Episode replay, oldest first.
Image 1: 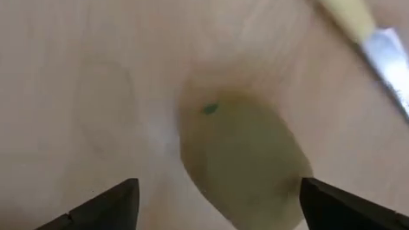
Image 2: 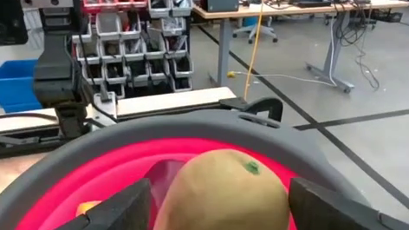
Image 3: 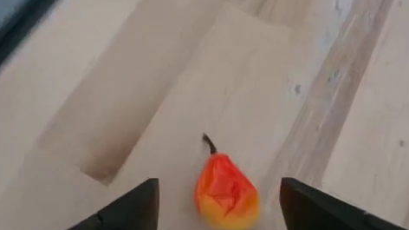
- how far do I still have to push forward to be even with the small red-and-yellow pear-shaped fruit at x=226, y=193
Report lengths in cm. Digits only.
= 1.0
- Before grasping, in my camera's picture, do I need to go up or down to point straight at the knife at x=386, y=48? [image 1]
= up
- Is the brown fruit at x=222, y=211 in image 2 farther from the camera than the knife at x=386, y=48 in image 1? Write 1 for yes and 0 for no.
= 0
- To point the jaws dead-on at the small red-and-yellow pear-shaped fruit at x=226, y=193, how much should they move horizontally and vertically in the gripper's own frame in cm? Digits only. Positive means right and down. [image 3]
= (+0.4, +0.8)
